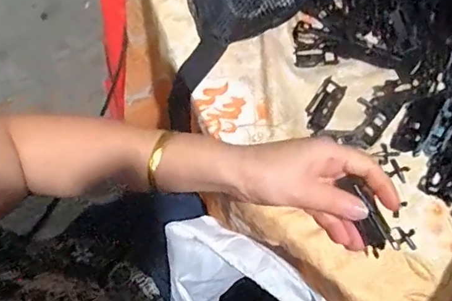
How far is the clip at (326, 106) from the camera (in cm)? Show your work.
Edge pixels: (336, 82), (308, 129)
Real span: about 4.9 cm
Span in pixels = sqrt((336 - 308)^2 + (129 - 82)^2) = 55 px
Focal length: about 460 px
Depth = focal length * real span / span in pixels = 460 * 4.9 / 55 = 41.0 cm
